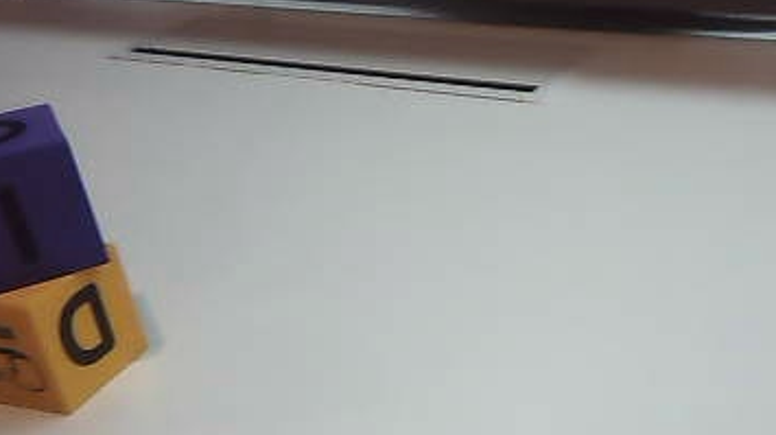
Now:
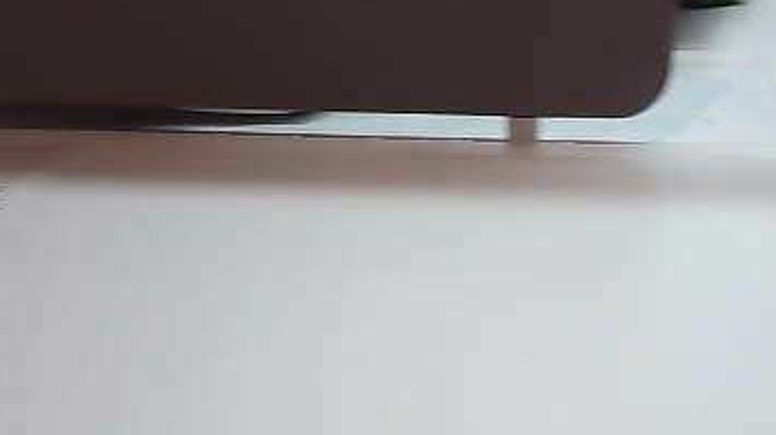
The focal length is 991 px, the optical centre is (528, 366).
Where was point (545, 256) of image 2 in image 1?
out of view
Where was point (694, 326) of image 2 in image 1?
out of view
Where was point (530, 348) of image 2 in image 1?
out of view
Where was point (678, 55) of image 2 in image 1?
out of view
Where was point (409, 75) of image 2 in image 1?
out of view
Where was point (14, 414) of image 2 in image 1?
[579, 292]
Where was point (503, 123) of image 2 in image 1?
out of view
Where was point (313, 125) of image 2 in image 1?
out of view
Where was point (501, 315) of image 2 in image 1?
out of view
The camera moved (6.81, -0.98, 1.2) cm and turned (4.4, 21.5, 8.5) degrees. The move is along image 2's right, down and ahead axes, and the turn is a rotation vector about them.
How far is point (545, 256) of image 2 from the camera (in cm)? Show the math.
Match in image 1: out of view, so can't triangulate
Estimated depth: about 55.6 cm
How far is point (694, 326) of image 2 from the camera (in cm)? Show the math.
Match in image 1: out of view, so can't triangulate
Estimated depth: about 48.5 cm
